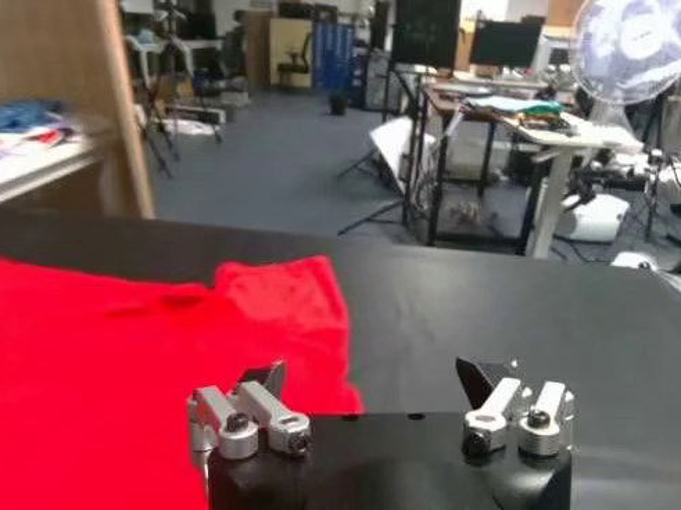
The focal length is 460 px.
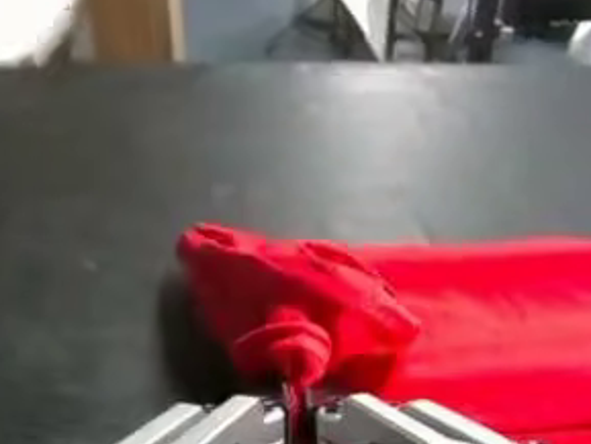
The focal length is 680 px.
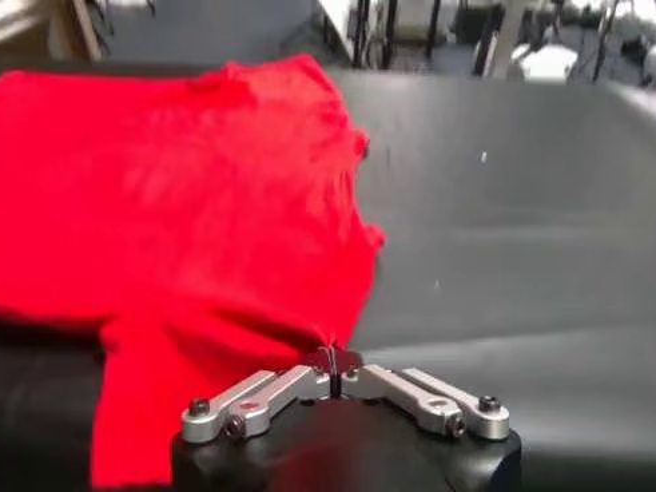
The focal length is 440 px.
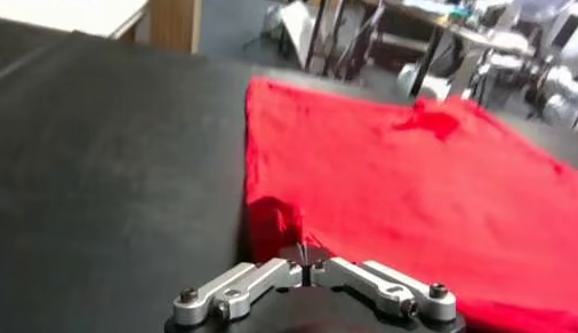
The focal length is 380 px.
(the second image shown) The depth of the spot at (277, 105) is 18.6 inches.
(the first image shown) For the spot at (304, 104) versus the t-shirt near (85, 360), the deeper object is the spot at (304, 104).
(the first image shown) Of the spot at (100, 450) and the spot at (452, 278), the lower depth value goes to the spot at (100, 450).
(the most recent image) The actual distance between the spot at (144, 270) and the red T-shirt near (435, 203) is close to 11.5 inches.
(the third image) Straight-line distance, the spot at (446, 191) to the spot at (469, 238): 2.3 inches.
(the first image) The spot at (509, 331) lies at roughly 19.3 inches from the camera.
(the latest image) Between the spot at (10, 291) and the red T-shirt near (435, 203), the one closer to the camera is the spot at (10, 291).
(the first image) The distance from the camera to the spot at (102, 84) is 56.4 inches.
